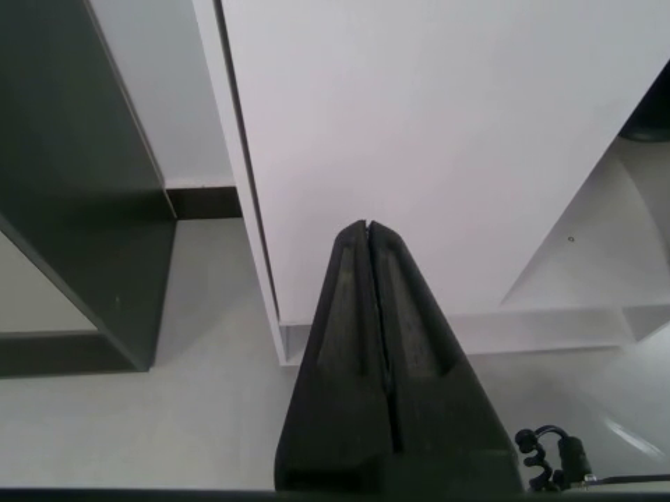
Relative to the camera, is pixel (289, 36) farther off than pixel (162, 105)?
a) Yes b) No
b
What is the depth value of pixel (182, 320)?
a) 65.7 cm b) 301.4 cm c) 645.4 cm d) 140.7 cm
a
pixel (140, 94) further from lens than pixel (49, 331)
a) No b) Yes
b
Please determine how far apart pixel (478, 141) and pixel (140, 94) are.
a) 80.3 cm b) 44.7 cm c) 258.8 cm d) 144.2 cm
b
